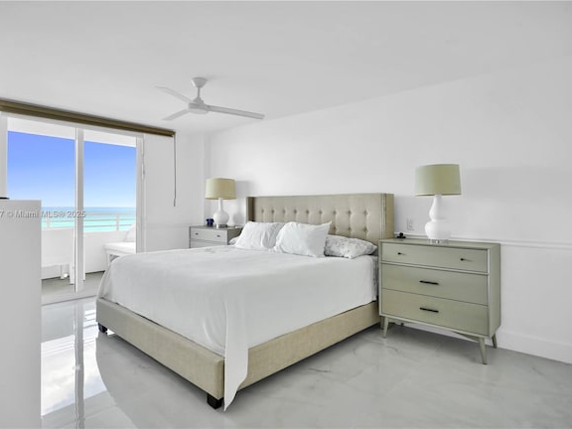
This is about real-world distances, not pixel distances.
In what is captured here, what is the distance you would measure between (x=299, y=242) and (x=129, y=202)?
9.56 feet

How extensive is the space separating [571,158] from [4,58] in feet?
14.6

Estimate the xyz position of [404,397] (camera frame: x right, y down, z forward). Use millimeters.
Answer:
(730, 1130, 2205)

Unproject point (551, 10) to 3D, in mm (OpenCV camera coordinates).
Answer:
(1575, -1211, 2148)

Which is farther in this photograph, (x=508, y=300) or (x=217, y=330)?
(x=508, y=300)

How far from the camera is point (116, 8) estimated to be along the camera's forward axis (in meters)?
2.06

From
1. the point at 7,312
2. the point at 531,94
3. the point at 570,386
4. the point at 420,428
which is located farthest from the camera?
the point at 531,94

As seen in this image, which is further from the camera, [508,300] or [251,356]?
[508,300]

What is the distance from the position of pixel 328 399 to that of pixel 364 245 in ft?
5.33

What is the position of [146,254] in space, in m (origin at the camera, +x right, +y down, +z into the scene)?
(-1.31, 0.38, 3.29)

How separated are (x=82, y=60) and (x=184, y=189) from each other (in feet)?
9.52

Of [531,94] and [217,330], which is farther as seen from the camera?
[531,94]

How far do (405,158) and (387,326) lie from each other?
1.65 meters

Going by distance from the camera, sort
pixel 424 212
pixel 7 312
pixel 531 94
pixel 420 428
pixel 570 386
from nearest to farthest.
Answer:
pixel 7 312 → pixel 420 428 → pixel 570 386 → pixel 531 94 → pixel 424 212

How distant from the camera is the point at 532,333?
2.92m

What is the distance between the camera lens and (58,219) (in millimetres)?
4565

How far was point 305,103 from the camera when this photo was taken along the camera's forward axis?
13.2ft

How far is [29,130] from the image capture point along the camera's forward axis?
165 inches

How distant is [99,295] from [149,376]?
1.20 metres

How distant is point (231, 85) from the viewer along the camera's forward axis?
3364mm

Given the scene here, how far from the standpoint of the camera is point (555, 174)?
283 centimetres

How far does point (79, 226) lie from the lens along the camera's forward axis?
442 cm

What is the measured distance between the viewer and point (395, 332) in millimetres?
3408
